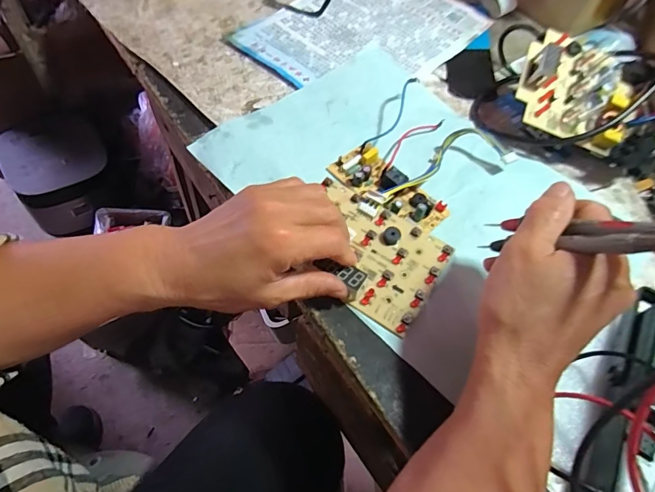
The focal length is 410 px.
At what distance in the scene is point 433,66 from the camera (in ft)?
1.611

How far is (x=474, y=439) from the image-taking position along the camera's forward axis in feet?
0.710

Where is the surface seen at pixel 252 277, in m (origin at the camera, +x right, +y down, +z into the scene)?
(-0.047, 0.020, 0.259)

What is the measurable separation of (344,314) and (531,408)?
0.141 meters

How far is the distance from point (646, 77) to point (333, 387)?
0.429 m

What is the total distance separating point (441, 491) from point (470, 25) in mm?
534

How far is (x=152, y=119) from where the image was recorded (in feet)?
3.842

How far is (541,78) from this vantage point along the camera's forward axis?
0.397m

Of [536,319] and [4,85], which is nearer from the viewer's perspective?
[536,319]

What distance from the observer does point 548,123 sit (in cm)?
39.9

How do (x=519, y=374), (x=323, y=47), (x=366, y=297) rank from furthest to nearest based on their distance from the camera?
1. (x=323, y=47)
2. (x=366, y=297)
3. (x=519, y=374)

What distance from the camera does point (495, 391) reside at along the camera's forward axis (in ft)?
0.720

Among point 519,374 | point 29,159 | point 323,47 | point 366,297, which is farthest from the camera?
point 29,159

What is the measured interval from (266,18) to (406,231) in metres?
0.354

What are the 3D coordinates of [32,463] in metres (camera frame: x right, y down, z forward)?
(-0.194, 0.143, 0.273)

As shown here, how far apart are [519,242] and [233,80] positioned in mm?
349

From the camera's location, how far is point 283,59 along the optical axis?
1.549ft

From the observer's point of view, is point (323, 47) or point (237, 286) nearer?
point (237, 286)

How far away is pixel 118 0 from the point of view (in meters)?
0.513

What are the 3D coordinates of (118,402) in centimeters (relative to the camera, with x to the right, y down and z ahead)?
(-51.3, 38.4, 101.7)

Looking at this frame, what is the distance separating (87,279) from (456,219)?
0.969 ft

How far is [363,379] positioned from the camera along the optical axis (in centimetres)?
28.9

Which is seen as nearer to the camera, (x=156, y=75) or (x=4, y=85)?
(x=156, y=75)
